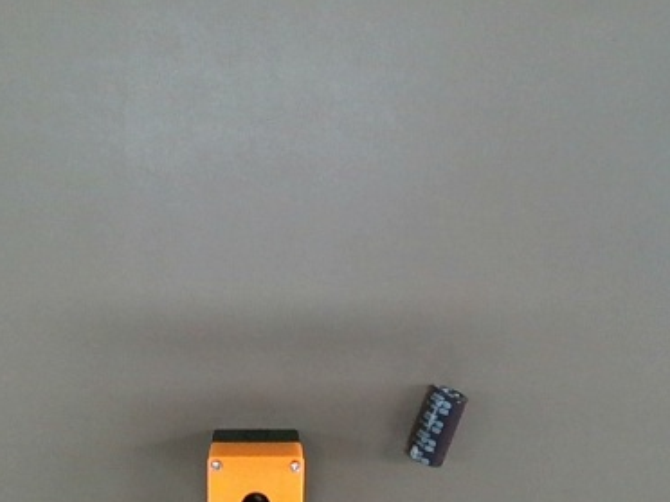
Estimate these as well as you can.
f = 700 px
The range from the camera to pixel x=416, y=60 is 55.1 centimeters.
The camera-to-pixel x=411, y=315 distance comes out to 56.8 centimeters.
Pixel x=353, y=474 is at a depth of 57.5 centimeters.
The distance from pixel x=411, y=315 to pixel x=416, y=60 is 20.0 centimeters.
